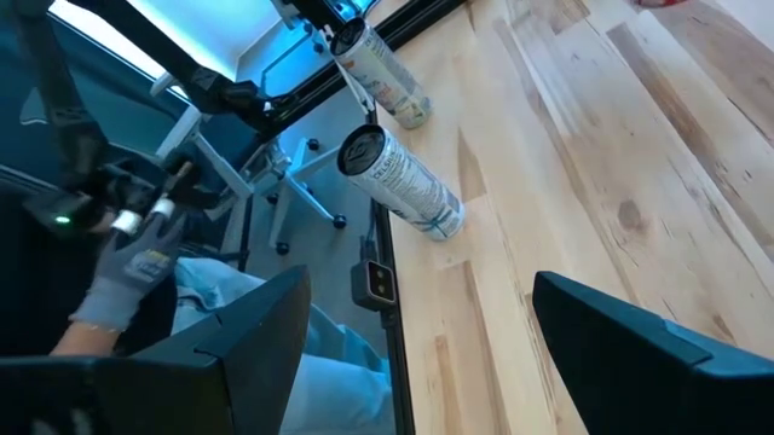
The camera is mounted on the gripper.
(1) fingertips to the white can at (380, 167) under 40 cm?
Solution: Yep.
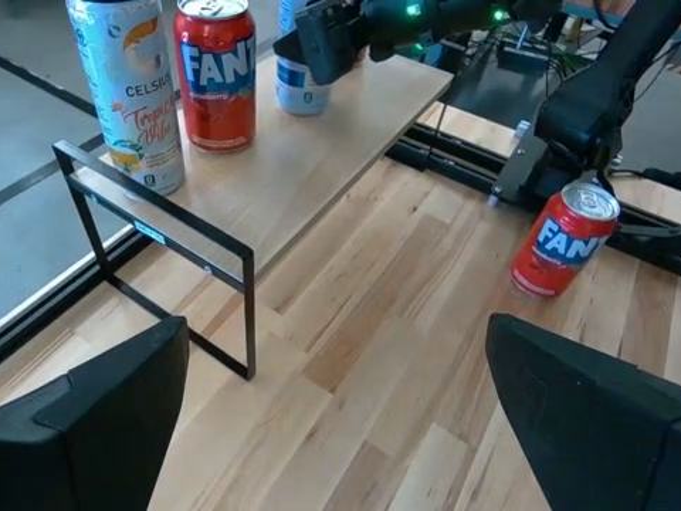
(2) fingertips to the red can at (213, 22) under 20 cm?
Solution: Nope.
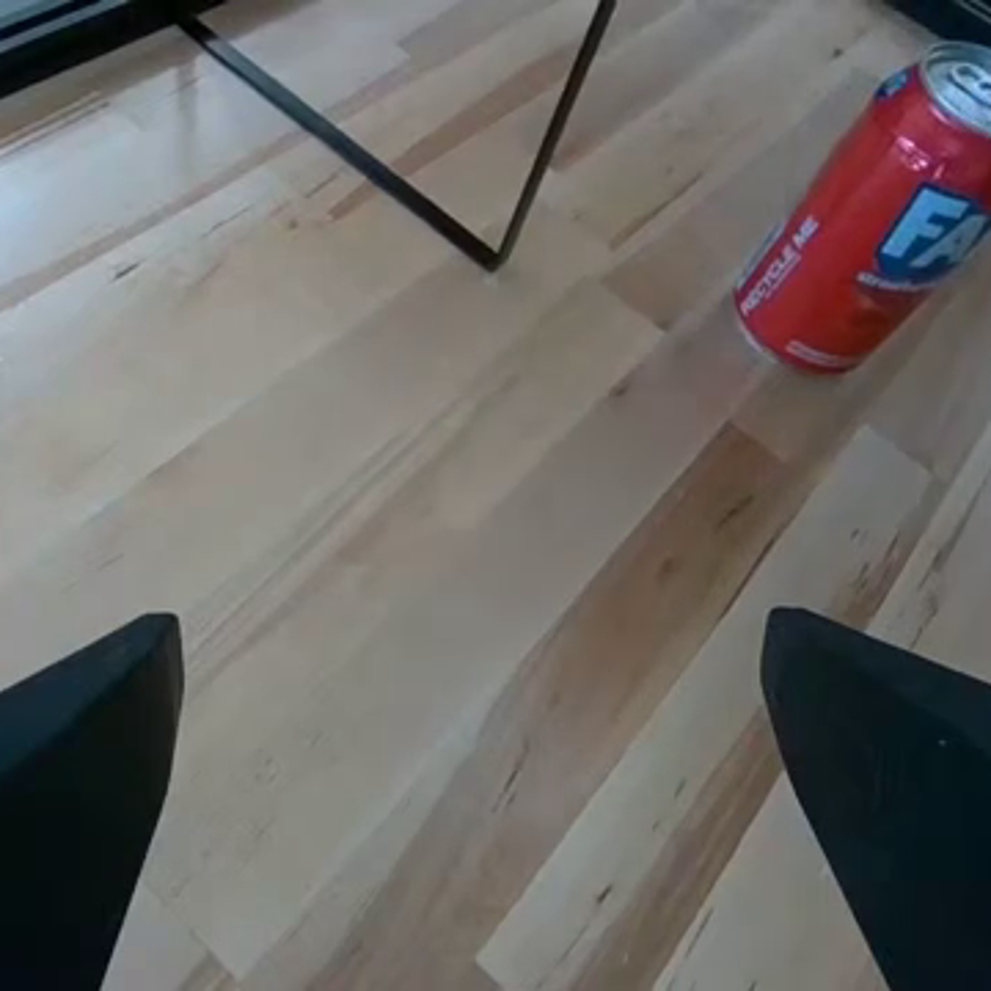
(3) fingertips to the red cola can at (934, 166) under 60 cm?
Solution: Yep.
